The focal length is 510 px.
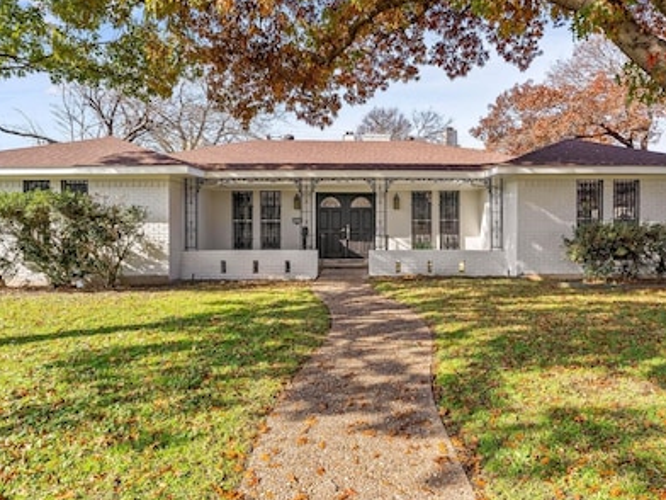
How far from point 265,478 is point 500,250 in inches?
442

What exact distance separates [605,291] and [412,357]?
6.68 meters

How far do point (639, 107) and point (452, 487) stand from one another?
23.6 metres

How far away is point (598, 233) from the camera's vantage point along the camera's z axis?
11443 millimetres

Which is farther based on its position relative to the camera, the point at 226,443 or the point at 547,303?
the point at 547,303

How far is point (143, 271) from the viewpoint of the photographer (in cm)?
1300

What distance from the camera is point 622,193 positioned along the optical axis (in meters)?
12.8

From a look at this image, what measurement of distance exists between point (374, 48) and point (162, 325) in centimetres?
594

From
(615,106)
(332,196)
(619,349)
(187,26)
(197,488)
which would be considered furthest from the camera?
(615,106)

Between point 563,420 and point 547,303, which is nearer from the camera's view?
point 563,420

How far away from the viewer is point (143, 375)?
5.50 metres

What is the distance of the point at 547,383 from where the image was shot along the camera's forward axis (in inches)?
195

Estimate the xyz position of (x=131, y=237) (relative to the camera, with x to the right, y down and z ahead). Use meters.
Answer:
(-4.64, -0.33, 12.13)

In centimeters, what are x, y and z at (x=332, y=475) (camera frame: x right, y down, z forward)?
(0, 146, 345)

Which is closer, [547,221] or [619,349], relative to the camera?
[619,349]

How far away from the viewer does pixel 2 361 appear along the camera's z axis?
240 inches

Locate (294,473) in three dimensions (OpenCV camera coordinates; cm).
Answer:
(-24, 146, 348)

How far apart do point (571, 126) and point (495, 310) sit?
17.1 meters

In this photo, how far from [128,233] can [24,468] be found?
28.9 ft

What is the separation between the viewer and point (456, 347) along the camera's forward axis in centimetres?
633

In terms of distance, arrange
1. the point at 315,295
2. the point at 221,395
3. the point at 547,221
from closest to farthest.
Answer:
the point at 221,395 → the point at 315,295 → the point at 547,221

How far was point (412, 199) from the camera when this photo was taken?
627 inches

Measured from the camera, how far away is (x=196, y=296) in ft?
34.8
